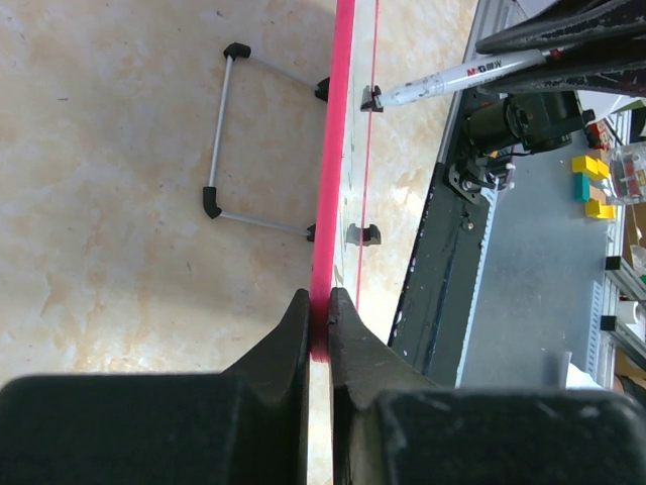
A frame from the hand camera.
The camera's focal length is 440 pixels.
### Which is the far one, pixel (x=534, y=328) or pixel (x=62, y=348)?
pixel (x=534, y=328)

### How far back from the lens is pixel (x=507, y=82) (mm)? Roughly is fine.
186 millimetres

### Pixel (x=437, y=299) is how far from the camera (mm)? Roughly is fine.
521 millimetres

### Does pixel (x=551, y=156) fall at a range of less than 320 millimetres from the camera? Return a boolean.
false

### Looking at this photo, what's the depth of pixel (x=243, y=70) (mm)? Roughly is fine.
387 millimetres

